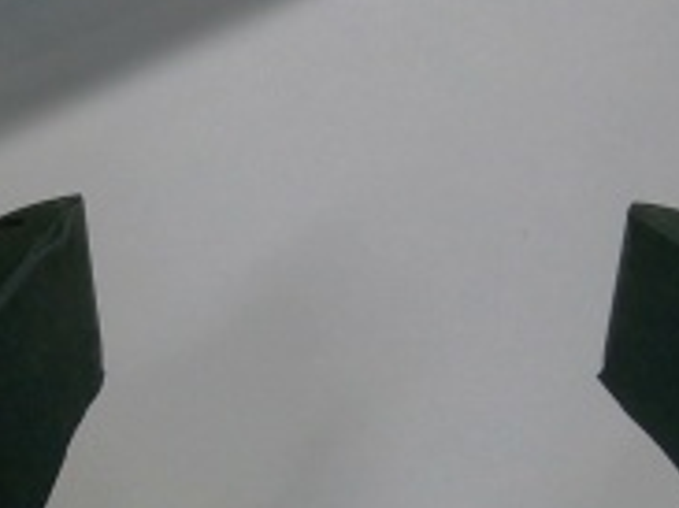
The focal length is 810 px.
direct distance the spot at 473,342–the spot at 417,283 (centimeters) ... 2
distance from camera to the spot at 562,302 (centimeters) ... 22
true distance the spot at 473,16 to the spot at 94,116 (centimeters) ... 13
measured depth of the spot at 94,116 (centimeters) ... 22
the spot at 16,12 observed depth (centimeters) ... 23
